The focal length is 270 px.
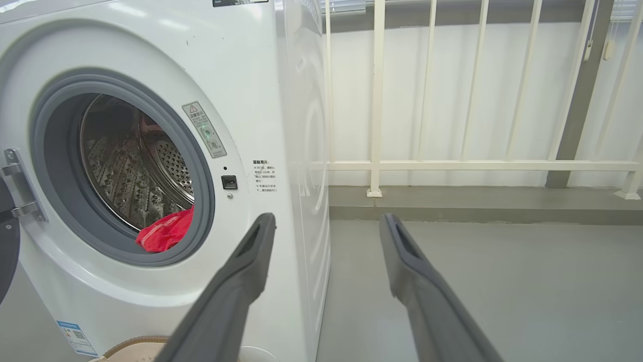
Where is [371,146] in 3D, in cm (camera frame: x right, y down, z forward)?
(23.9, -16.7, 131.0)

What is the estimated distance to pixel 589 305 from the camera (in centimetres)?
69.4

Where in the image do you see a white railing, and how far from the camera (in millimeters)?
(459, 164), 1242 millimeters

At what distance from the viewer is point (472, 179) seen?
135.5cm

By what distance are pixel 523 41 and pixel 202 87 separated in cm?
131.8

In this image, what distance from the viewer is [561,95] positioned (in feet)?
3.786

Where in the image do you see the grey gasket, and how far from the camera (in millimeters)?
[164,233], 496 millimeters

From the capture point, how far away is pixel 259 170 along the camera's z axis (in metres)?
0.363

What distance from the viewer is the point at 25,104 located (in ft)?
1.306

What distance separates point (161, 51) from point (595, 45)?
5.090 ft

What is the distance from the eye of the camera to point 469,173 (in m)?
1.346

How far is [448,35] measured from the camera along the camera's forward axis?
1.139 meters

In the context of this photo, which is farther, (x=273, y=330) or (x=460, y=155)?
(x=460, y=155)

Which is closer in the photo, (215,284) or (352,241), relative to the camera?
(215,284)

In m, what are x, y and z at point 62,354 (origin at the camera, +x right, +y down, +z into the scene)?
(-0.677, 0.451, 0.618)

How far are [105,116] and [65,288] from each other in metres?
0.398

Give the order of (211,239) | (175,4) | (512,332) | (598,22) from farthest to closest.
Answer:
1. (598,22)
2. (512,332)
3. (211,239)
4. (175,4)

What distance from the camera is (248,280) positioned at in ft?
0.256

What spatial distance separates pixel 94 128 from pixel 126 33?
0.399m
